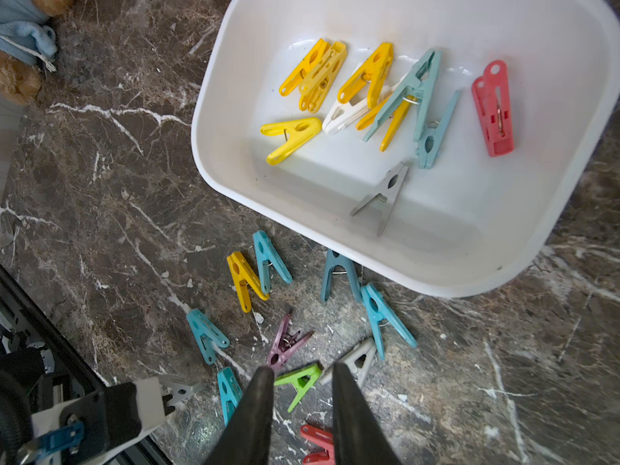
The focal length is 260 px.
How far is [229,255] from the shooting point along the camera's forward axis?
0.275 meters

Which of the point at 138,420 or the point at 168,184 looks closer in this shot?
the point at 138,420

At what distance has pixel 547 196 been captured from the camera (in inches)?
5.39

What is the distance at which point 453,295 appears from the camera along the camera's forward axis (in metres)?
0.146

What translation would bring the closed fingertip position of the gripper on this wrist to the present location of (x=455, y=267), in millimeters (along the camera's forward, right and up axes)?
(82, 99, 28)

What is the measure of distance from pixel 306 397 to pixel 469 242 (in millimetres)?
189

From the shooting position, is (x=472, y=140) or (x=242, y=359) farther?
(x=242, y=359)

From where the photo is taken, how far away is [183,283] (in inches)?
11.64

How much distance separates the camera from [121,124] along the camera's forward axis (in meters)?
0.334

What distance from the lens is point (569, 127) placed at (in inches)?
5.57

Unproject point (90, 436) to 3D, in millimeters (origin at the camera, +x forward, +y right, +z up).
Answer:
(154, -134, -115)

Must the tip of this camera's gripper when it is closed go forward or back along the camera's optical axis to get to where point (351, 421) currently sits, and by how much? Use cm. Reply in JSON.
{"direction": "back", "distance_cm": 2.7}

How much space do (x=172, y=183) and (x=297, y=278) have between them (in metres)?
0.186

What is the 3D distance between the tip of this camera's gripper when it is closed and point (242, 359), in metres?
0.199

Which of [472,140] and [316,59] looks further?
[316,59]

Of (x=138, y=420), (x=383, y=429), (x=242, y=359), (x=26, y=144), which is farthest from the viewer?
(x=26, y=144)

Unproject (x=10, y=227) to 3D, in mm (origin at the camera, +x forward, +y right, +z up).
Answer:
(426, -514, 8)

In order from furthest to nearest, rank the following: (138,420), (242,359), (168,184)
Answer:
(168,184)
(242,359)
(138,420)

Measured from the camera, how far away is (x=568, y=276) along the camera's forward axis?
0.182 meters

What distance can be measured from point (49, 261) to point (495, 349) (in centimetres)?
57.5

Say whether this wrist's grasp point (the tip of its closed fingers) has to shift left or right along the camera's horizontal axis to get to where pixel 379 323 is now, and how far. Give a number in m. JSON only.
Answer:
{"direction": "right", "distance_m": 0.059}

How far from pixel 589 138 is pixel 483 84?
0.072 metres

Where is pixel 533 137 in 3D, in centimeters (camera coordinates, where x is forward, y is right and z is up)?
(17.9, 14.9, 5.9)

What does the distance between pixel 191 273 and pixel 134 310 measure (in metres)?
0.107

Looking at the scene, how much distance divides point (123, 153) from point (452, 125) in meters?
0.376

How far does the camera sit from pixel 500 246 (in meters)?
0.162

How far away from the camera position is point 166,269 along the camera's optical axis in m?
0.305
